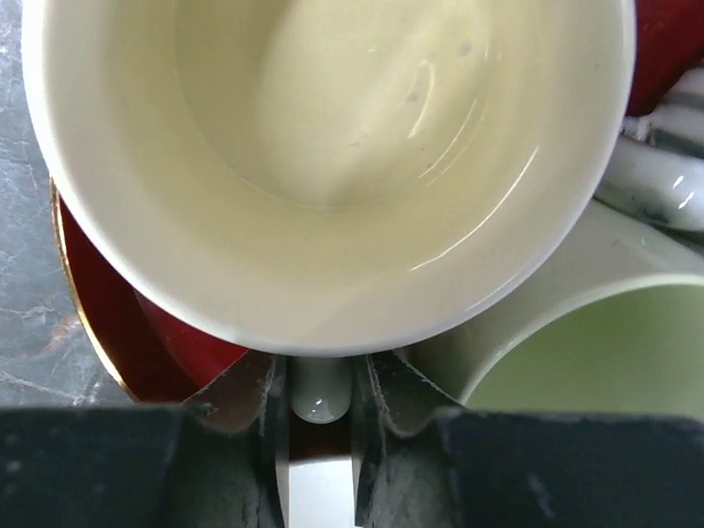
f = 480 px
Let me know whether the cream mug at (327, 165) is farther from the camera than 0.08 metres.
yes
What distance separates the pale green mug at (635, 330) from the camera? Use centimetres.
16.2
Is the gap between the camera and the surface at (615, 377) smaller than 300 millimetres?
yes
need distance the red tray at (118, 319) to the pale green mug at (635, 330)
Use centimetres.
18.4
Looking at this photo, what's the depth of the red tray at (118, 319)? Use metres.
0.176
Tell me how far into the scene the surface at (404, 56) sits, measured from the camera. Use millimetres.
127
